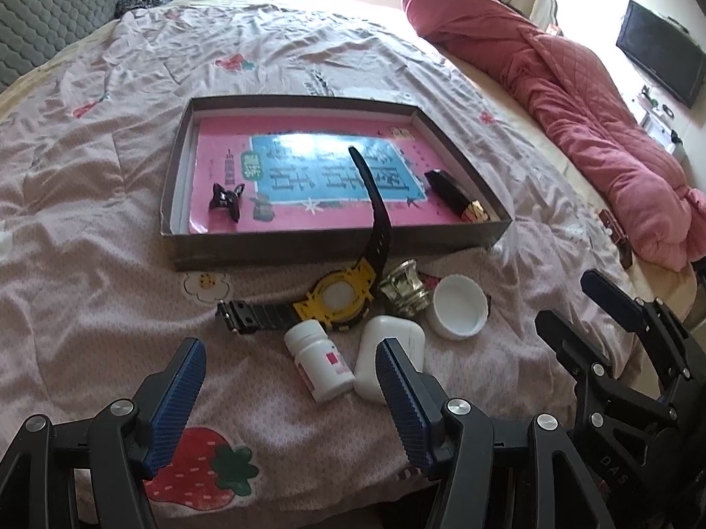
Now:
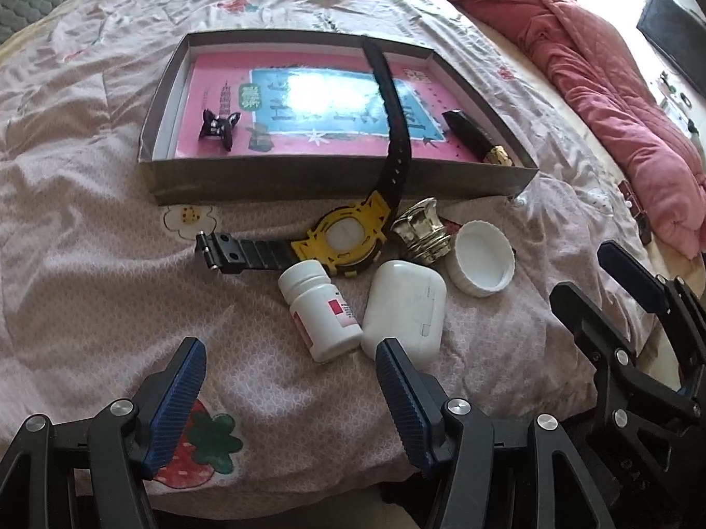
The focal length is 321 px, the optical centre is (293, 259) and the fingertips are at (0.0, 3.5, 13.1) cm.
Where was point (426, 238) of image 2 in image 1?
[407, 295]
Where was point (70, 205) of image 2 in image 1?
[97, 268]
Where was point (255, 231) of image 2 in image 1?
[263, 295]
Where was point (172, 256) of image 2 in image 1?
[196, 319]
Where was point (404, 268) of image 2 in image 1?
[389, 322]
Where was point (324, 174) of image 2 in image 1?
[319, 243]
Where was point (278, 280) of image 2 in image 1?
[284, 337]
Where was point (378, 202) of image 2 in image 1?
[366, 268]
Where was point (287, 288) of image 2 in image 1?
[291, 344]
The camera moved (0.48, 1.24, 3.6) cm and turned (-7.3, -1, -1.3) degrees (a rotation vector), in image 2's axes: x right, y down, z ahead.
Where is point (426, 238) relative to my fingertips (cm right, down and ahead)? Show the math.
In image 1: (407, 295)
Lens distortion: too large to triangulate
Depth ≈ 17.8 cm
Right of the camera ≈ 7.8 cm
Down from the camera ≈ -1.3 cm
Offset = (right, down, depth) − fingertips = (7.8, -1.3, 17.8) − (0.0, 3.5, 13.1) = (7.8, -4.8, 4.7) cm
Between the fingers? no
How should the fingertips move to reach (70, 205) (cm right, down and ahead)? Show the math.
In image 1: (97, 268)
Lens distortion: too large to triangulate
Depth ≈ 16.9 cm
Right of the camera ≈ -14.4 cm
Down from the camera ≈ -3.5 cm
Offset = (right, down, depth) − fingertips = (-14.4, -3.5, 16.9) − (0.0, 3.5, 13.1) = (-14.4, -7.0, 3.8) cm
Between the fingers? no
